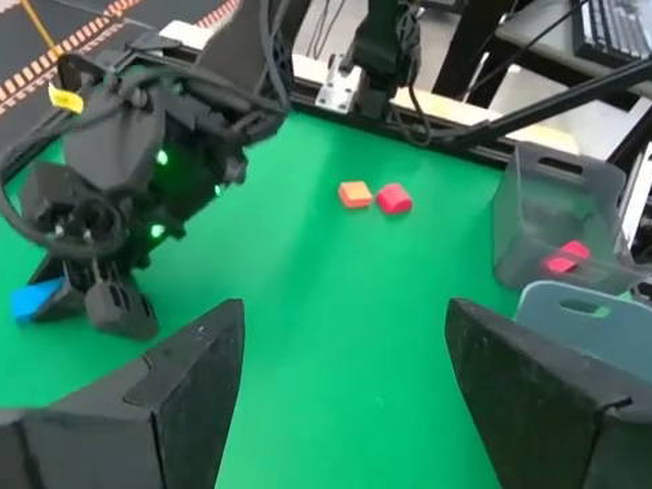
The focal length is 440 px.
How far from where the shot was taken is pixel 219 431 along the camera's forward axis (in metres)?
0.084

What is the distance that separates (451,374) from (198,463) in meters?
0.384

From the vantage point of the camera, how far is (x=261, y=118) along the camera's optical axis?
0.322 m

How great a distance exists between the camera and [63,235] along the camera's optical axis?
294 mm

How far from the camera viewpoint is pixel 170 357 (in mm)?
72

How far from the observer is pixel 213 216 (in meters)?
0.492

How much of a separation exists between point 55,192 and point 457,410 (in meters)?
0.370

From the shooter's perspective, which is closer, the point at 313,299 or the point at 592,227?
the point at 313,299

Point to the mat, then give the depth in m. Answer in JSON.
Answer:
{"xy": [0, 360], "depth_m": 0.339}

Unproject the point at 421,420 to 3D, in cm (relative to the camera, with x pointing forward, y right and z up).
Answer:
(38.3, 8.2, -15.3)

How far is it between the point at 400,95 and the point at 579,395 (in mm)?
726

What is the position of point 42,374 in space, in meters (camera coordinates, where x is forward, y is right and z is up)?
(0.339, -0.229, -0.105)

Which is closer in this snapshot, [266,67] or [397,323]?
[266,67]

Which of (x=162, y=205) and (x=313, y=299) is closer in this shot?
(x=162, y=205)

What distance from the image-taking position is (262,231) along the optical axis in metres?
0.491

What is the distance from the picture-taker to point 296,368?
0.392 m

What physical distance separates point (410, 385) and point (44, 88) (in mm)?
2250

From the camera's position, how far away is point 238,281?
0.441 m
